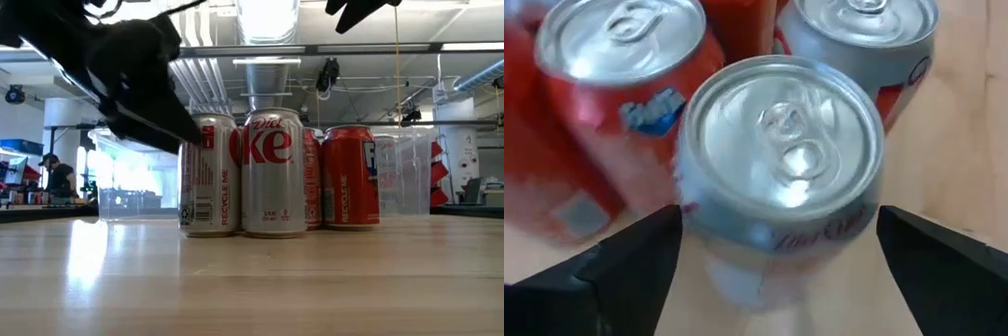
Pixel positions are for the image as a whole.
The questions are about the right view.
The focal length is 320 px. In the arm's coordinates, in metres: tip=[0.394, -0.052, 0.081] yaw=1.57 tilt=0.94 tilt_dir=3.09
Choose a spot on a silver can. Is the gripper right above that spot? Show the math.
Silver can: pixel (779, 170)
Going straight down, the gripper lands at: (782, 218)
Gap right in the image ~ -0.004 m
Gap up in the image ~ 0.001 m
Image right, in the arm's axes = (cos(yaw), sin(yaw)) = (cos(1.57), sin(1.57)) = (0.001, 1.000)
Image up, in the arm's axes = (-sin(yaw), cos(yaw)) = (-1.000, 0.001)
Move = gap right * image right + gap up * image up = -0.004 * (0.001, 1.000) + 0.001 * (-1.000, 0.001) = (-0.001, -0.004) m
Target = tip + move = (0.394, -0.052) + (-0.001, -0.004) = (0.393, -0.056) m
Distance to move = sqrt((-0.001)**2 + (-0.004)**2) = 0.004 m
Lined up (within 0.02 m)? 0.004 < 0.02, so yes
